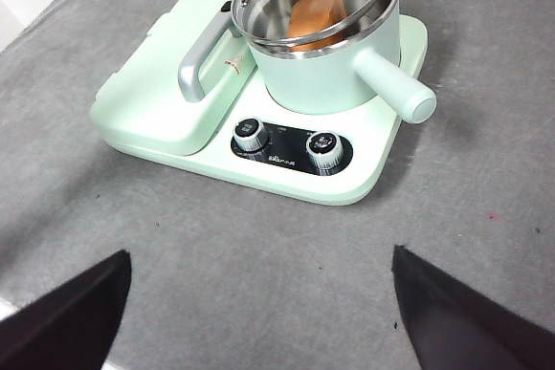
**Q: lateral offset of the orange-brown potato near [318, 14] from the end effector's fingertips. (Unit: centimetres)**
right 5.5

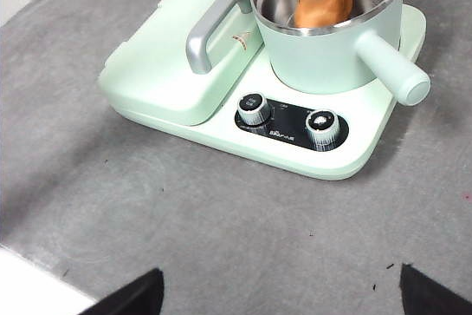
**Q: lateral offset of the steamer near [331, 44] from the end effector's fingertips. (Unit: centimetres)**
right 4.7

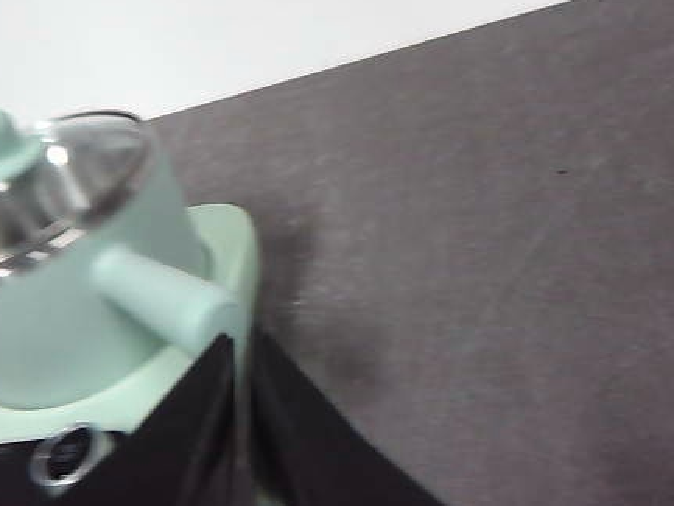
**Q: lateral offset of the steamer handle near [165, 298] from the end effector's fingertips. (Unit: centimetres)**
left 3.1

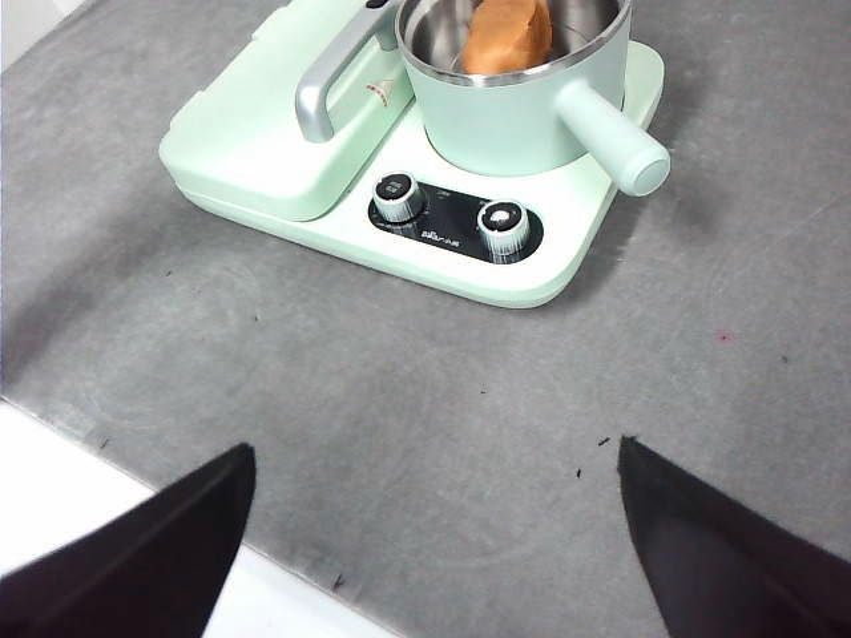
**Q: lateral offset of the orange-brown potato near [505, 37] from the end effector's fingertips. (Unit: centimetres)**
right 4.5

